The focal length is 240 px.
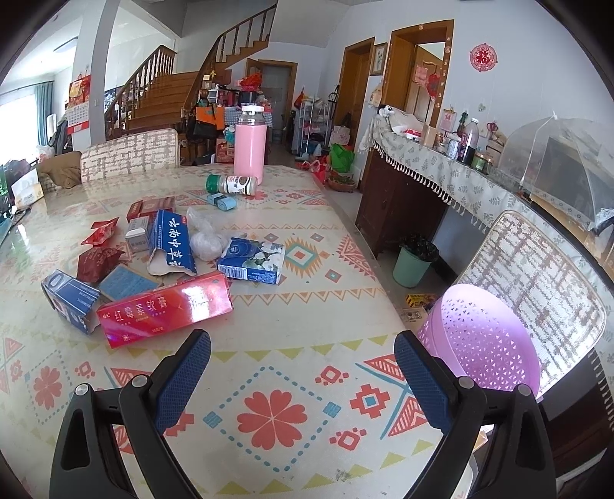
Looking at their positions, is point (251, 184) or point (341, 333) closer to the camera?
point (341, 333)

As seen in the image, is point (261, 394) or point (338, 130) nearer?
point (261, 394)

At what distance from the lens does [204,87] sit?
2.087 meters

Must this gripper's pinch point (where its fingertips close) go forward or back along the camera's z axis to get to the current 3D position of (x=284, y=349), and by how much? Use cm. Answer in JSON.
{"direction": "forward", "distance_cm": 8.1}

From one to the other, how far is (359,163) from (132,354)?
3.054 m

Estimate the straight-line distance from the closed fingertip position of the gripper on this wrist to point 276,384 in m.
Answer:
0.086

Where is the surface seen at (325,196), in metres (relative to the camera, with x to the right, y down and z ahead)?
(0.052, -0.154, 0.511)

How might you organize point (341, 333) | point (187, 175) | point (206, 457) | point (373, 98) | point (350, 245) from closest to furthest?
point (206, 457) → point (341, 333) → point (350, 245) → point (187, 175) → point (373, 98)

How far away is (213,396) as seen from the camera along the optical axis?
0.532ft

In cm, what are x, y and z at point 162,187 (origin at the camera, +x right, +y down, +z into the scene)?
(-34.1, -18.9, 47.5)

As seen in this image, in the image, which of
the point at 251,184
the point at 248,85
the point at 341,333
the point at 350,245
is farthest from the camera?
the point at 248,85

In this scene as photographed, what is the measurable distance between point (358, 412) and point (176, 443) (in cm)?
15.1

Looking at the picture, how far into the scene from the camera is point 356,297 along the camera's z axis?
277 mm

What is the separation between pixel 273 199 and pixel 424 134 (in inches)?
44.21

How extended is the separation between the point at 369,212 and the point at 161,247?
62.47 inches

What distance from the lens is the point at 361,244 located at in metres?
0.372

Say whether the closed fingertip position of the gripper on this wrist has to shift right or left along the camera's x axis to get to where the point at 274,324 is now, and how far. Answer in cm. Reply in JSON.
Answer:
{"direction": "left", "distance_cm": 3.0}

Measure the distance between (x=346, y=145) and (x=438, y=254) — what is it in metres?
2.496

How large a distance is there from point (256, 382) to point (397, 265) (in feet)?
4.742

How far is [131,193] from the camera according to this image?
440 millimetres

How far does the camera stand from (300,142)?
3580 mm

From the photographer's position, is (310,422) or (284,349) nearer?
(310,422)

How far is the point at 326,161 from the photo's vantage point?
283.3 centimetres

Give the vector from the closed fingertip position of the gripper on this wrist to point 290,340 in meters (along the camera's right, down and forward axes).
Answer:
(-0.013, 0.036, 0.089)

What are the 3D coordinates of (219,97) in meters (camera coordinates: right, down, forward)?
(-1.067, -2.147, 2.323)

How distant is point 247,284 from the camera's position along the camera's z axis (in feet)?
0.886

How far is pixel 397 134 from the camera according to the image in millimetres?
1256
